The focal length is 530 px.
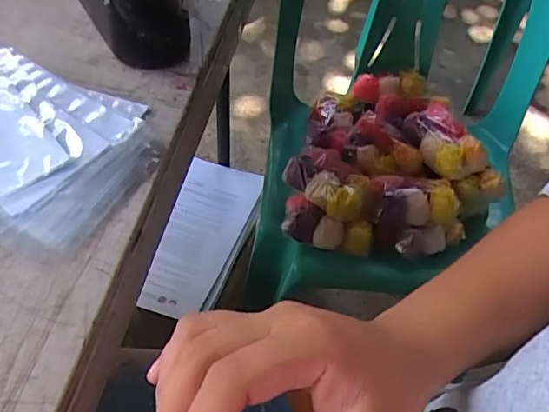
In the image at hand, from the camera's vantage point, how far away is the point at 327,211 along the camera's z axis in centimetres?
67.5

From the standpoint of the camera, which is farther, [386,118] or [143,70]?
[386,118]

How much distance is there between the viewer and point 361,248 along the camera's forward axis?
68.2 cm

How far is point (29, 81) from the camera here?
1.145 ft

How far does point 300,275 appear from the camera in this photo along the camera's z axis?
2.196ft

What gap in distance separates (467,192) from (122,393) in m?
0.497

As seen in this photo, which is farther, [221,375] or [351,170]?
[351,170]

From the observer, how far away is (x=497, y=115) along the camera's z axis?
934mm

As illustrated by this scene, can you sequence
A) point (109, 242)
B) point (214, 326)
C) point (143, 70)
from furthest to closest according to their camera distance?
point (143, 70) → point (109, 242) → point (214, 326)

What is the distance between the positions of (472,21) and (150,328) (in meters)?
1.590

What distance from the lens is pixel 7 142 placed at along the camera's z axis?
322 millimetres

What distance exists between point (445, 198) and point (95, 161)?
47.8 cm

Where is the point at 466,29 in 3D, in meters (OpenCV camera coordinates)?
(0.667, -0.613, 1.841)

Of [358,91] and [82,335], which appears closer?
[82,335]

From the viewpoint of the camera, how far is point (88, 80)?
14.93 inches

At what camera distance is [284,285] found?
680 millimetres

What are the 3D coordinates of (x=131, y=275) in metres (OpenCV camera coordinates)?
(-0.083, 0.040, 0.306)

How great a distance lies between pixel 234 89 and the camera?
1.463 meters

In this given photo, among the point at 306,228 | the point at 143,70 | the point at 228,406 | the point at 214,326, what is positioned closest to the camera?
the point at 228,406

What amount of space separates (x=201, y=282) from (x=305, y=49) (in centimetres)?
94.2

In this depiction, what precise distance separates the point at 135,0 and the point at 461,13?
1729mm

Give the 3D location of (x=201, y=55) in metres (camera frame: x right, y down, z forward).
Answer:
(-0.055, -0.114, 0.403)

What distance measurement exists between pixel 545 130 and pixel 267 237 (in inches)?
44.50
